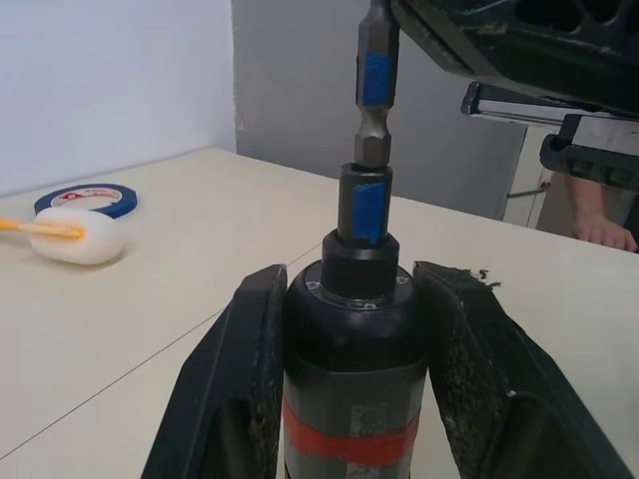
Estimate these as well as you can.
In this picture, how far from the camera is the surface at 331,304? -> Depth: 8 cm.
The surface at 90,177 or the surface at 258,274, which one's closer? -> The surface at 258,274, I think.
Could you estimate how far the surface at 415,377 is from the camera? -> Depth: 8 cm.
